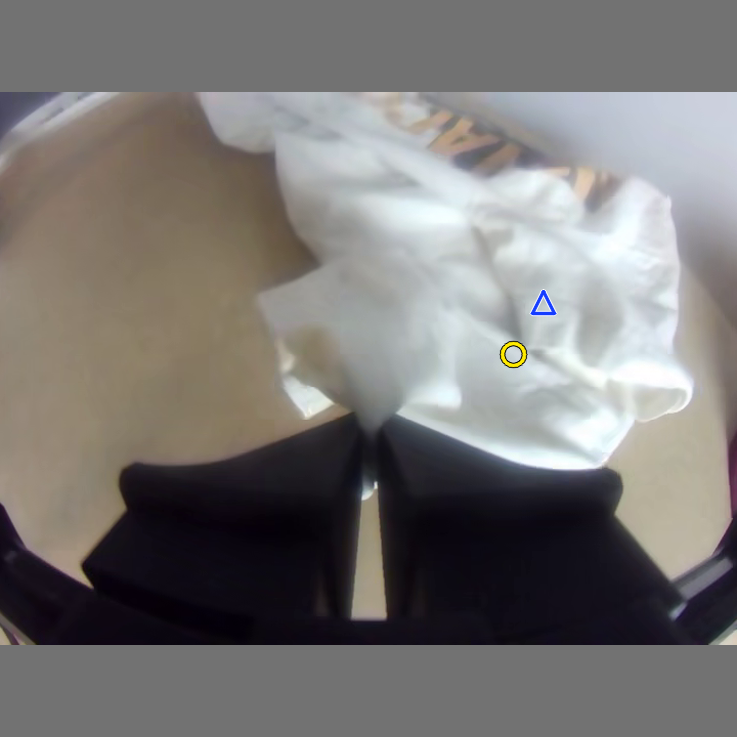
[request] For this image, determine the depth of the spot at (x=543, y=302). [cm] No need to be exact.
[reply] 20 centimetres.
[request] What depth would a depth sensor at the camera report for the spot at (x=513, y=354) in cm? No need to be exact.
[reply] 20 centimetres.
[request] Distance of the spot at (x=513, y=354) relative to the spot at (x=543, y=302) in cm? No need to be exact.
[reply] 4 centimetres.
